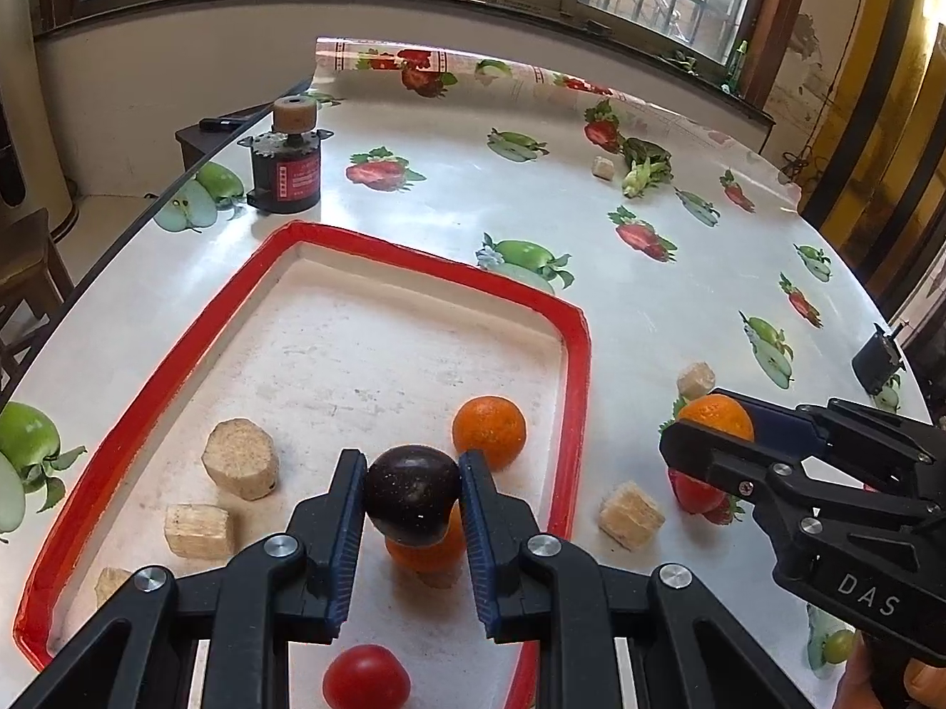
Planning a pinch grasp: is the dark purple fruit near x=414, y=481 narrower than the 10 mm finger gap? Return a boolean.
False
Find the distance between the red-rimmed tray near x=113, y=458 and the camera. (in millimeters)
167
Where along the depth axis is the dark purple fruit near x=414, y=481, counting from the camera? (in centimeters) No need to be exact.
11
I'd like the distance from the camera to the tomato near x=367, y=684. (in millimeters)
123
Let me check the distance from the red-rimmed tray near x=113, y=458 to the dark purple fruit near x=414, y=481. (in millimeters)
153
